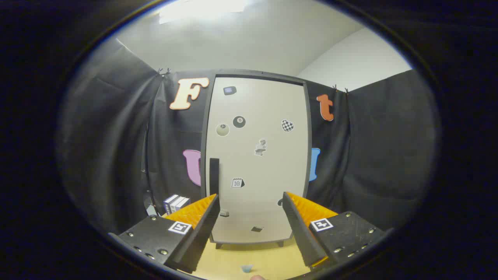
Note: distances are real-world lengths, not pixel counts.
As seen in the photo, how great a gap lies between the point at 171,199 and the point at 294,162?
68.2cm

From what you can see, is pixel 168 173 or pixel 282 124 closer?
pixel 282 124

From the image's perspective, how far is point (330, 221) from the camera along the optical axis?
6.5 centimetres

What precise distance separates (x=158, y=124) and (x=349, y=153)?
4.899 feet

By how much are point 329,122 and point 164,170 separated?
1311 millimetres

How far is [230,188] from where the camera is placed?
15.15 inches

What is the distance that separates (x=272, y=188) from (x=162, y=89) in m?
1.10

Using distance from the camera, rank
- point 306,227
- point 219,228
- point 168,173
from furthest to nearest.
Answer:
point 168,173, point 219,228, point 306,227

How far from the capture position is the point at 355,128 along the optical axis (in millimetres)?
764

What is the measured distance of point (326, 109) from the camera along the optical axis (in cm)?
89.6

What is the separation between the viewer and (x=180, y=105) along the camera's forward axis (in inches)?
29.82

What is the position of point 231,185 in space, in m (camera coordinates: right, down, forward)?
(-0.067, 0.147, 0.386)

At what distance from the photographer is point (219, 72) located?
406 mm

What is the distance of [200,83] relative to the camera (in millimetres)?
784

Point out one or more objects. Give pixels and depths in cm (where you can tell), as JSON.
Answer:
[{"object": "wooden table", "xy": [253, 256]}, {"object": "tall cabinet", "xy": [256, 155], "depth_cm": 40.0}, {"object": "dark vertical handle", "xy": [214, 176], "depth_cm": 36.9}]

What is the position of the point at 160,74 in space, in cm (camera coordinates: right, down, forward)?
(-82.6, -72.5, 73.9)

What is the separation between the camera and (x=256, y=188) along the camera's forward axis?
39.5 cm

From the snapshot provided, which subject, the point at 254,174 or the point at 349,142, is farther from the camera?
the point at 349,142
